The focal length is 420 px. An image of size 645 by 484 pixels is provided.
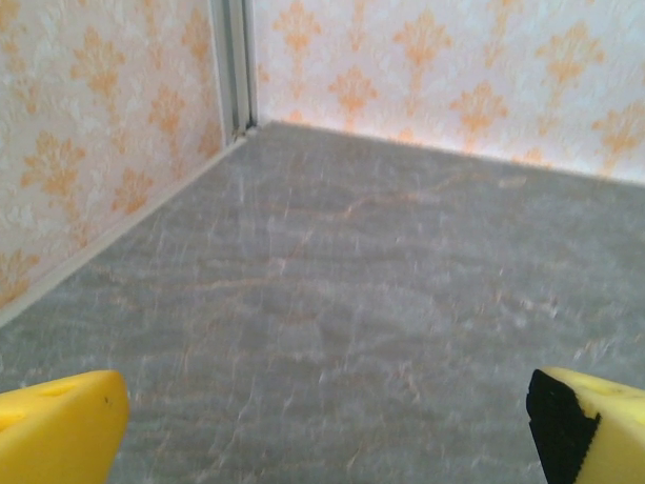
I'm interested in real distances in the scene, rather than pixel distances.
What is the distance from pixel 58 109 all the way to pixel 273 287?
0.723ft

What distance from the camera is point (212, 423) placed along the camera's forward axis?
190mm

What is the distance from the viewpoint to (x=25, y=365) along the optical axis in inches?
8.28

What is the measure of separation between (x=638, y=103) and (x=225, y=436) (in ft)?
1.525

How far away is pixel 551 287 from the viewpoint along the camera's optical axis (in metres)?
0.273

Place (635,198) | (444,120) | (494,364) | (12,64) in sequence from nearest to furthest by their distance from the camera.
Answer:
(494,364) → (12,64) → (635,198) → (444,120)

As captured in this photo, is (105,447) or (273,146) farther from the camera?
(273,146)

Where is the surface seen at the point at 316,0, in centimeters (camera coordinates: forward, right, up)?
(44.8, -0.7, 26.5)

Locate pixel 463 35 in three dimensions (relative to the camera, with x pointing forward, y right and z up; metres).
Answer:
(0.419, 0.144, 0.211)

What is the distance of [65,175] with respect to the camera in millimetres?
331

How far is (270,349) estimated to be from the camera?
0.225 meters

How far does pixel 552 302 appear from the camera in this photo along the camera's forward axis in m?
0.262

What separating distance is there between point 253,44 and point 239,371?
1.369 feet

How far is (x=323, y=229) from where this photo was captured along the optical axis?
0.318m

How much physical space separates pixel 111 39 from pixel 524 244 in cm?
37.4

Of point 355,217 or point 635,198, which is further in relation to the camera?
point 635,198

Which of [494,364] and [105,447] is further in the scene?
[494,364]

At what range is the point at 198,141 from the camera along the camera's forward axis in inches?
19.30

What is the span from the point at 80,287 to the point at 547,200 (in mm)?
374

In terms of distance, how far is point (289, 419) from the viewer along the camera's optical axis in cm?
19.3

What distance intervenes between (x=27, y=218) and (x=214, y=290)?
6.68 inches

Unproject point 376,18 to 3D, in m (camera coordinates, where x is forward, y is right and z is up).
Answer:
(0.438, 0.057, 0.238)

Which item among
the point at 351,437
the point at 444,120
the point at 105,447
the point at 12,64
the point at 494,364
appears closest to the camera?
the point at 105,447
